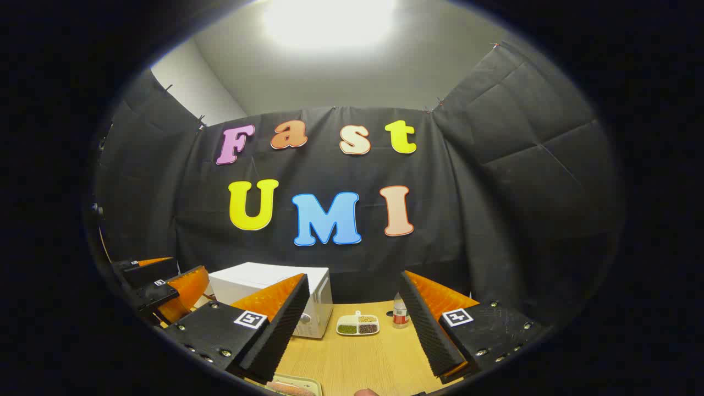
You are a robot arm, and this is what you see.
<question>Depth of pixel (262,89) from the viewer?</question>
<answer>roughly 190.2 centimeters</answer>
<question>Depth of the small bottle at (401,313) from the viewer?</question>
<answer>roughly 47.5 centimeters</answer>
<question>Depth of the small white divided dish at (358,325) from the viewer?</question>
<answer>roughly 50.5 centimeters</answer>
